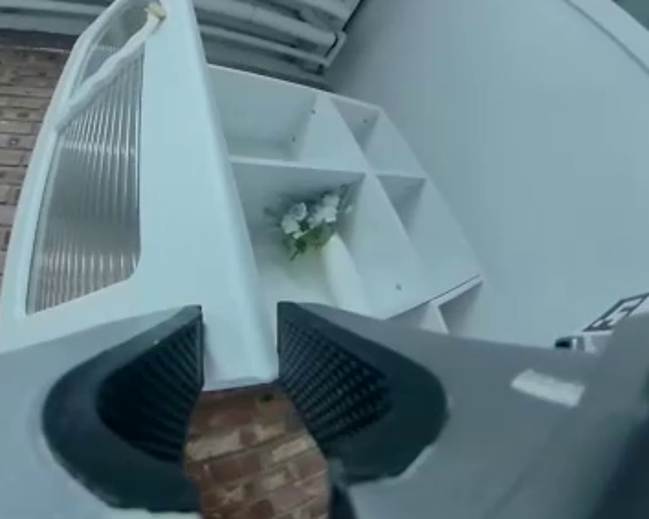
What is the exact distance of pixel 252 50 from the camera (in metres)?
1.10

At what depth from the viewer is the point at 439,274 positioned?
0.88m

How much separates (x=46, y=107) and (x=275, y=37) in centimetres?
108.7

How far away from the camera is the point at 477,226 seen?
1103 mm

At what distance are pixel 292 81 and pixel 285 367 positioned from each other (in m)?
1.56

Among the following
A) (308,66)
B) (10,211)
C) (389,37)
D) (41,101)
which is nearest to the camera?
(10,211)

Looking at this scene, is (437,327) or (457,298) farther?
(457,298)

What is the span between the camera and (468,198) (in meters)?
1.11

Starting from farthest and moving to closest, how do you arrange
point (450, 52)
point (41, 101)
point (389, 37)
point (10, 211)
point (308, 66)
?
point (308, 66) → point (389, 37) → point (450, 52) → point (41, 101) → point (10, 211)

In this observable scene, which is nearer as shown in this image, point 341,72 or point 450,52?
point 450,52

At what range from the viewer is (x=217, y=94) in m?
0.59

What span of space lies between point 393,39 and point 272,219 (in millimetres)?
1190

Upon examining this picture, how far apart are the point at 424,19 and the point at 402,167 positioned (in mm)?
807

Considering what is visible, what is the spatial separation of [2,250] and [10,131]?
375mm

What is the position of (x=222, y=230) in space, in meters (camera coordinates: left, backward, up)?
(0.043, -0.113, 0.011)

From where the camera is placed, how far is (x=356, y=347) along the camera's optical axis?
82 millimetres

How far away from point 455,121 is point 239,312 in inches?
49.56

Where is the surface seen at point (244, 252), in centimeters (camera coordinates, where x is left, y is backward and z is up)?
(3.3, -11.6, 0.2)

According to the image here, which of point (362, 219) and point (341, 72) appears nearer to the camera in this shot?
point (362, 219)

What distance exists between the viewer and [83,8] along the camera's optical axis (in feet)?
1.54

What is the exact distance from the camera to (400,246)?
0.66 meters

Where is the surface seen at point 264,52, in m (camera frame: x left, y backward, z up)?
(0.250, -1.156, 1.067)

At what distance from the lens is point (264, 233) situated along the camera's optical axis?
0.72m
